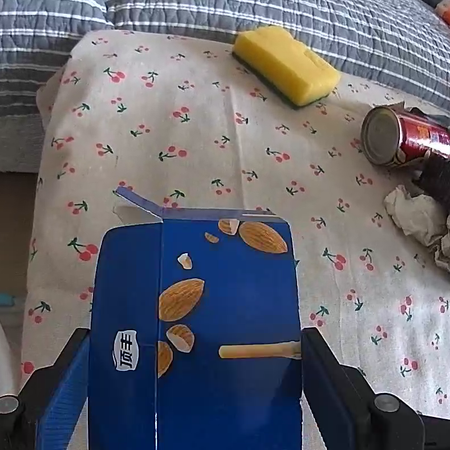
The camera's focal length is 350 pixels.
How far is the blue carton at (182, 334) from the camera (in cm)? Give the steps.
Physical span ≈ 6.6 cm
Edges: (90, 334), (299, 334)
Apparent span = 299 − 90 = 209 px
Distance from the camera = focal length × physical span ÷ apparent span = 350 × 6.6 ÷ 209 = 11.1 cm
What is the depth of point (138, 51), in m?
0.266
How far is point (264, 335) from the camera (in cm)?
10.6
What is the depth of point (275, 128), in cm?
25.9
